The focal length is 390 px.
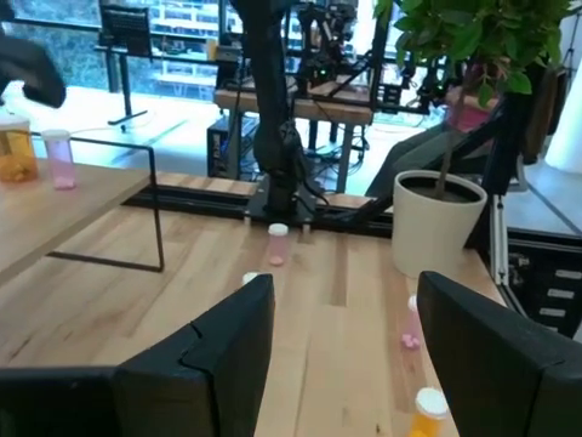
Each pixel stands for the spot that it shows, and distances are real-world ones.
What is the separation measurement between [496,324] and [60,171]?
18.36 inches

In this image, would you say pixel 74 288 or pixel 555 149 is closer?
pixel 74 288

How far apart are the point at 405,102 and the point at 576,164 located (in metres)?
2.598

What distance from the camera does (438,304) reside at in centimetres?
9.0

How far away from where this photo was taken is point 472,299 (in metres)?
0.084

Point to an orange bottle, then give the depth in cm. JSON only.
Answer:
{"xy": [13, 146], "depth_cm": 43.2}

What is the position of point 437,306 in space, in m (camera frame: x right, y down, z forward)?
(0.035, 0.021, 0.091)

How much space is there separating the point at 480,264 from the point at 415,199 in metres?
0.213

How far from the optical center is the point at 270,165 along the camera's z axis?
2.242 ft

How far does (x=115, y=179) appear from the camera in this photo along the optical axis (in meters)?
0.478

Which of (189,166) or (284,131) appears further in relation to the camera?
(189,166)

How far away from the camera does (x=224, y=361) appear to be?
65 millimetres

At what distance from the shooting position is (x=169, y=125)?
13.487 feet

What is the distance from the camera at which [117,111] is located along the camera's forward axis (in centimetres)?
409.2

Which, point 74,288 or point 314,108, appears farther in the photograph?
point 314,108

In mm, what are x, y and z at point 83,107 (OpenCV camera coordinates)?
(-2119, -1132, 4096)

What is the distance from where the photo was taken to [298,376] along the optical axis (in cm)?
41.3

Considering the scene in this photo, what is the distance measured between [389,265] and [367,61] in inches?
77.68
